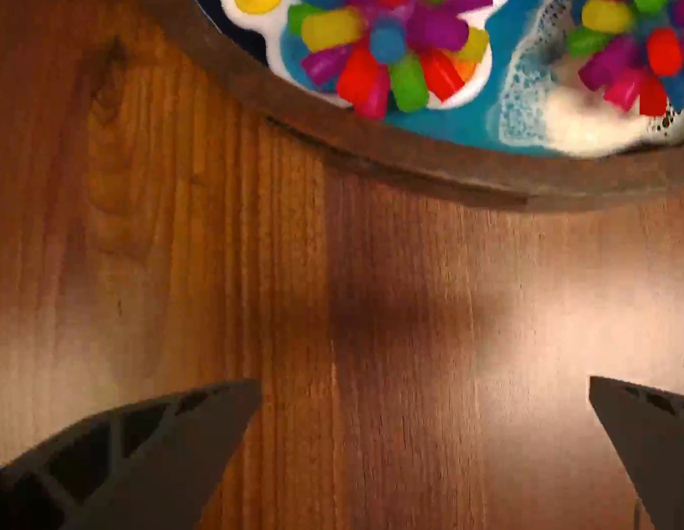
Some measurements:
depth of the spot at pixel column 570, row 305	216 mm
line length the spot at pixel column 502, row 211 to the spot at pixel column 506, row 457	117 mm
sensor-to-spot at pixel column 512, row 225 distance	222 mm
